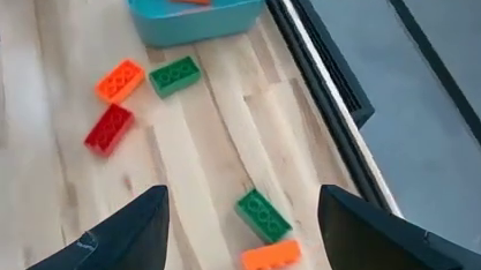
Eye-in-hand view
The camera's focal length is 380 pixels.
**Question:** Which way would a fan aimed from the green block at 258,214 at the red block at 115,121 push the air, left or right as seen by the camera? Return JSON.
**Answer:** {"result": "left"}

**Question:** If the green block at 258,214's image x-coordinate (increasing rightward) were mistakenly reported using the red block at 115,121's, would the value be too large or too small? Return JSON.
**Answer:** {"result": "too small"}

